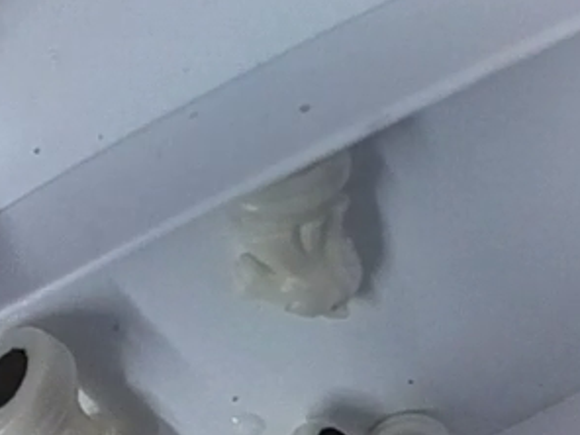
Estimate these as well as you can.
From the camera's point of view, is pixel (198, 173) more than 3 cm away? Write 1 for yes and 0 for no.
1
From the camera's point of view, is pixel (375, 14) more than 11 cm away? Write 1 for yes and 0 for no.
0
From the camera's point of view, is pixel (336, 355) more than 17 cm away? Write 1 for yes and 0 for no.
0
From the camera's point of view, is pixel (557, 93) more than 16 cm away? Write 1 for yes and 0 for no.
0
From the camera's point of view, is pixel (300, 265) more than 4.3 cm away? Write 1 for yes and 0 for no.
1
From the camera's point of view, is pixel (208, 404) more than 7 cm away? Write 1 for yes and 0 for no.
1
